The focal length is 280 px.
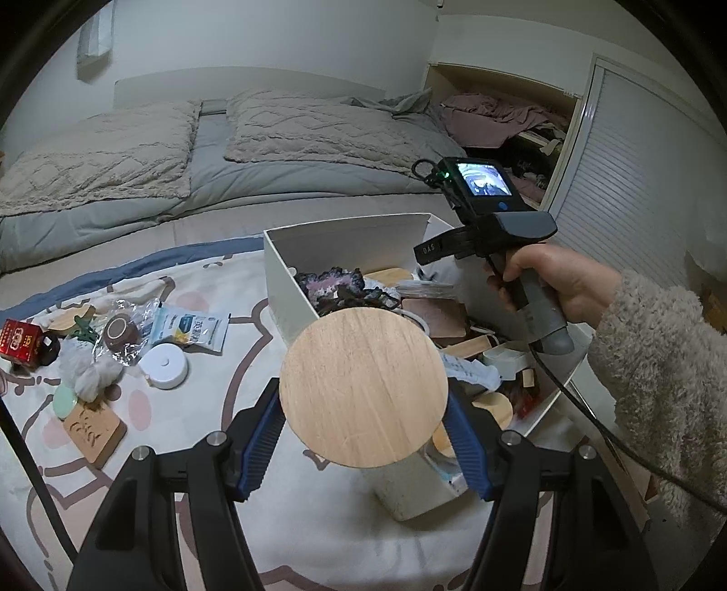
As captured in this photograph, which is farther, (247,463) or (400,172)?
(400,172)

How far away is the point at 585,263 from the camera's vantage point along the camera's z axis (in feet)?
0.513

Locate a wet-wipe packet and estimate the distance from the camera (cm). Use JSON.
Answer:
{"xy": [191, 330], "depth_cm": 27.8}

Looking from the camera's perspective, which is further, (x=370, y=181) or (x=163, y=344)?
(x=370, y=181)

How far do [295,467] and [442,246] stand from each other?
0.797 ft

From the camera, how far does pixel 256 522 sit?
0.163m

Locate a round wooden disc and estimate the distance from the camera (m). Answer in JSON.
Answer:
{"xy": [364, 387], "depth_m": 0.100}

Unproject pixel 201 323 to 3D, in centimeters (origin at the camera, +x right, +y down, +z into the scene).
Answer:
(-18.9, 1.3, 29.2)

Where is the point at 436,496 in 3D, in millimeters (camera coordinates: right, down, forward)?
(41, 101, 125)

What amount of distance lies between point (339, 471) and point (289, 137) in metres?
0.771

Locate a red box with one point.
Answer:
[21, 341]

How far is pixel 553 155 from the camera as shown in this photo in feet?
2.441

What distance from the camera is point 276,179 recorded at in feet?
2.109

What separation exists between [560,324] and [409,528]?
212mm

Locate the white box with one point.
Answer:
[282, 282]

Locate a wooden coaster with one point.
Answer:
[93,430]

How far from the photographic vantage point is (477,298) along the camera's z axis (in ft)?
1.200

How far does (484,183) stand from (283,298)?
0.754ft

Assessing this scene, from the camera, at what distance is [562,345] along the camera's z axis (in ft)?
0.611

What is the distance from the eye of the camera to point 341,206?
2.274 ft

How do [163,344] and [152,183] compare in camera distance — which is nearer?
[163,344]

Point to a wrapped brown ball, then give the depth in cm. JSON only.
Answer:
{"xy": [121, 332], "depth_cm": 22.5}

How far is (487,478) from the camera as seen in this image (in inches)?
2.41
